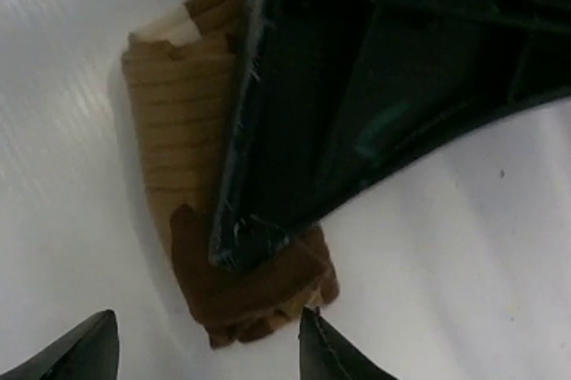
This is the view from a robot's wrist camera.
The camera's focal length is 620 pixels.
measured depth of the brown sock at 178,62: 17.4 centimeters.
